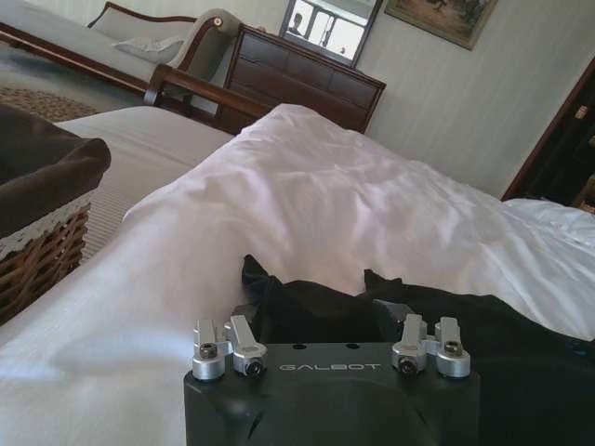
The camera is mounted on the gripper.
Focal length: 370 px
1. What's the 3D distance pixel (475,147) to pixel (18,343) (metres)?
3.68 metres.
2. depth from camera for pixel (41,103)
(in metres)
2.15 metres.
3. distance from camera to pixel (375,221) (metres)?
0.51 metres.
4. does pixel (18,343) sit closer to the lens than pixel (373,72) does
Reply YES or NO.
YES.
